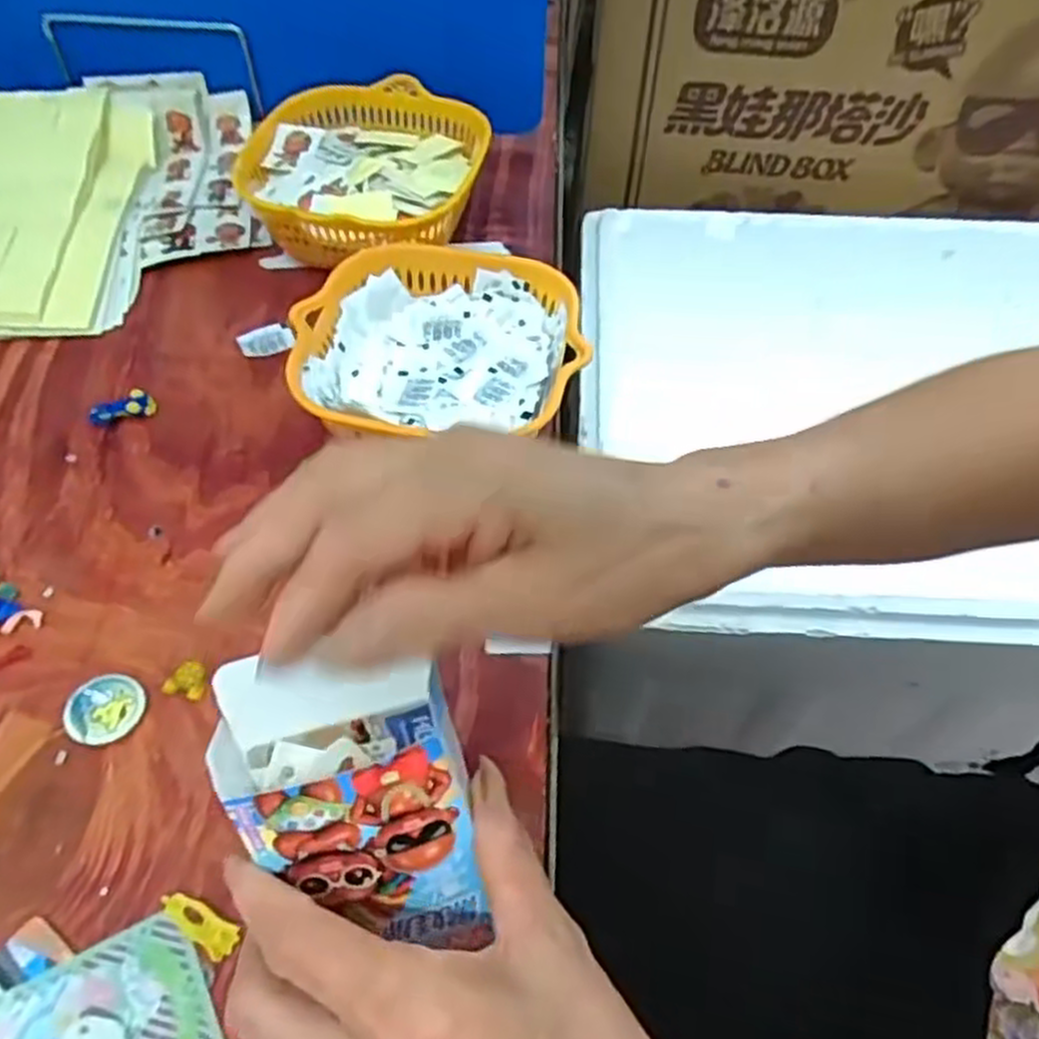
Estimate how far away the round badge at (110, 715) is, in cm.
34.4
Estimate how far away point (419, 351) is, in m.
0.394
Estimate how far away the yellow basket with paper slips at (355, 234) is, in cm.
51.4
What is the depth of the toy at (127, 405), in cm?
44.6
